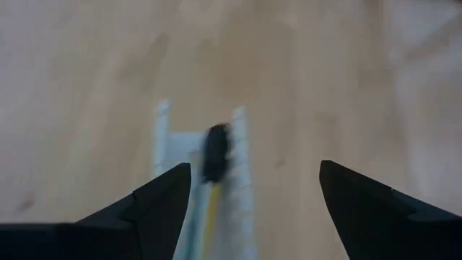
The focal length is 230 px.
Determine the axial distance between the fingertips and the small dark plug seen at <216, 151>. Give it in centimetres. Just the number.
5.9
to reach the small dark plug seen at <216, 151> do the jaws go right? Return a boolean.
False
